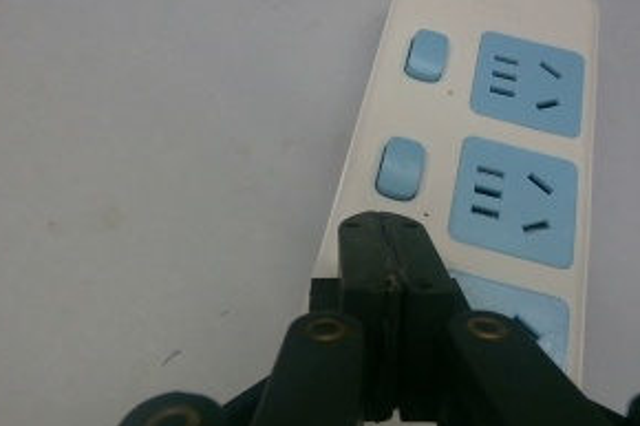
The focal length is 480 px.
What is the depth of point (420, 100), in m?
0.145
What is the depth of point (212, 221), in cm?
15.7
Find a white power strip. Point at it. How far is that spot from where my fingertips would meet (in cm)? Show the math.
Where the fingertips would meet: at (372, 252), depth ≈ 11.2 cm
White power strip: at (471, 160), depth ≈ 13.7 cm
Forward = object depth − fingertip depth = 13.7 − 11.2 = 2.5 cm
Right of the fingertips ≈ 3.0 cm
Down from the fingertips ≈ -2.5 cm
Total distance = √(forward² + right² + down²) = √(2.5² + 3.0² + (-2.5)²) = 4.6 cm
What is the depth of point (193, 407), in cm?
6.0
